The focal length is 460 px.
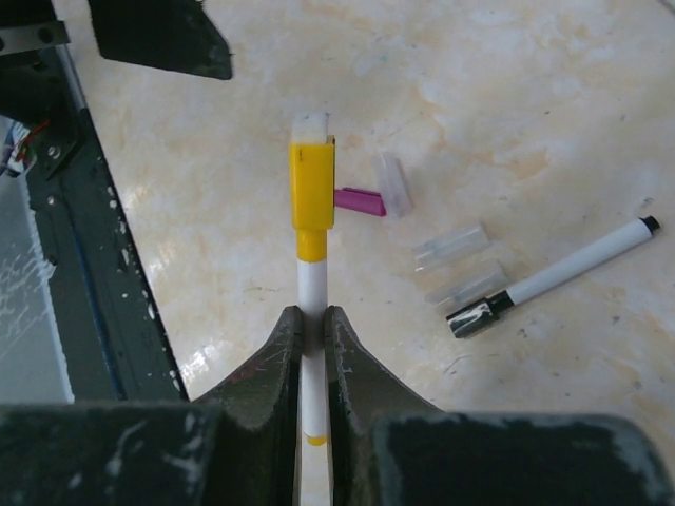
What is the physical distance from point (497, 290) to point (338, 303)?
3.81 inches

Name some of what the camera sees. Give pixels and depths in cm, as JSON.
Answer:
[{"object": "white pen", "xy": [311, 279], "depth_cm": 13.3}, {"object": "yellow cap", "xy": [312, 190], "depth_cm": 12.2}, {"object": "loose purple cap", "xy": [359, 200], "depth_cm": 28.2}, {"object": "base rail", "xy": [82, 211], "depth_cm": 45.1}]

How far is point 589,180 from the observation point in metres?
0.228

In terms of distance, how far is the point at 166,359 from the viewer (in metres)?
0.353

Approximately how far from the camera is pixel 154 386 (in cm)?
35.3

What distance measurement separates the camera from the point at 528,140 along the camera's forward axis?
0.807ft

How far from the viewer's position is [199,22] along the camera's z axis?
161 mm

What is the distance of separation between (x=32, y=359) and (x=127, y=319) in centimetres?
14.2

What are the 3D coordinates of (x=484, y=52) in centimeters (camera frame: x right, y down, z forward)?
(8.6, -11.8, 26.9)

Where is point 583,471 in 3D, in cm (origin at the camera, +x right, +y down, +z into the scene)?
(1.7, 1.5, 3.2)

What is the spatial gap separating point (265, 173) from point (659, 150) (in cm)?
24.0

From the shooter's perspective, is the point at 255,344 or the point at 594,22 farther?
the point at 255,344

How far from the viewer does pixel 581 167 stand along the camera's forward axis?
0.230 m

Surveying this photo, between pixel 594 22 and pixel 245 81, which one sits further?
pixel 245 81

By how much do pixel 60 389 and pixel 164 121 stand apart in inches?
10.34

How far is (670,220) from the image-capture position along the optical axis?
207 millimetres

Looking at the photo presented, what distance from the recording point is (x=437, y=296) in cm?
25.5

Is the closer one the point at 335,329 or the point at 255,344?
the point at 335,329
